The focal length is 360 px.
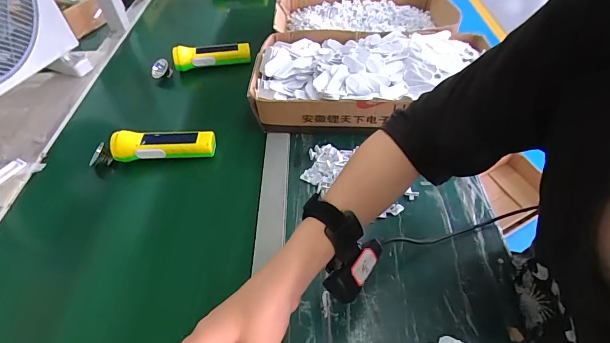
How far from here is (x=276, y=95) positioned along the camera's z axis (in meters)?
0.617

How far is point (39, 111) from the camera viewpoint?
74.7 centimetres

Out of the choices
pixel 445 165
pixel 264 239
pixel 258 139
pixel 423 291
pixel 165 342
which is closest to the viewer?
pixel 445 165

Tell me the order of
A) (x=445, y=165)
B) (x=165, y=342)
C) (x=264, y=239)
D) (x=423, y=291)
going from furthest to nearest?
(x=165, y=342)
(x=264, y=239)
(x=423, y=291)
(x=445, y=165)

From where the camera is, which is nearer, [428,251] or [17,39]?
[428,251]

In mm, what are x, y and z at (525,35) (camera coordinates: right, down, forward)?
(178, -110, 291)

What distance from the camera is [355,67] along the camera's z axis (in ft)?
2.053

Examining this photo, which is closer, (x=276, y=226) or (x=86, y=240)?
(x=276, y=226)

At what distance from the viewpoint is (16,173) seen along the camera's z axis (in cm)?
61.6

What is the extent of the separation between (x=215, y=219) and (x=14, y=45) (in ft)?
1.710

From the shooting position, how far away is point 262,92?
630 mm

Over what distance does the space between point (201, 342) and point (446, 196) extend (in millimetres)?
401

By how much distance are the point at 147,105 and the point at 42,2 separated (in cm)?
31.8

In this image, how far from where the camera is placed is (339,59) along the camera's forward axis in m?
0.659

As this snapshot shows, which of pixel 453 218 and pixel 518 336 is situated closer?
pixel 518 336

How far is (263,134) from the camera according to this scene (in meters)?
0.670

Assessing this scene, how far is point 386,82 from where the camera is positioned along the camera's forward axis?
61.6cm

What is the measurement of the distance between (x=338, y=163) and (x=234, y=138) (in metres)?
0.214

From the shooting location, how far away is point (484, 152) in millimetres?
379

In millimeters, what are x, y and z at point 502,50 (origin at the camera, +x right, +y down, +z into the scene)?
(168, -102, 305)

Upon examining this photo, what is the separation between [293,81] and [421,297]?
0.412 meters

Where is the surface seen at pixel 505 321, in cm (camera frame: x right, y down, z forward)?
(25.1, 18.8, 45.2)

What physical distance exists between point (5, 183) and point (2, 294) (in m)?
0.338
